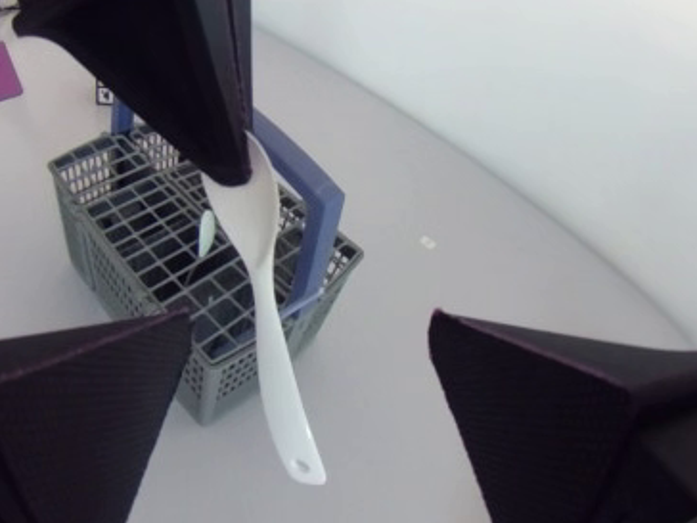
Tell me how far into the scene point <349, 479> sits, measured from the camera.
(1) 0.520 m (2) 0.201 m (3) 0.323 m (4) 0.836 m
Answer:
(3) 0.323 m
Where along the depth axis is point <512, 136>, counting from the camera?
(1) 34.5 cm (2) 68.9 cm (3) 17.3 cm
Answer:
(2) 68.9 cm
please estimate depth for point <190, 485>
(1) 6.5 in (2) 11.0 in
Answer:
(2) 11.0 in
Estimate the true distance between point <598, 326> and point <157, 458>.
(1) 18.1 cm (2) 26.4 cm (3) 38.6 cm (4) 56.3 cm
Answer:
(4) 56.3 cm
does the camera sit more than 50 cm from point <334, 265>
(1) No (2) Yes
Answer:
(1) No
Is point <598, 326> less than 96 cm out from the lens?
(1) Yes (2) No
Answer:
(1) Yes
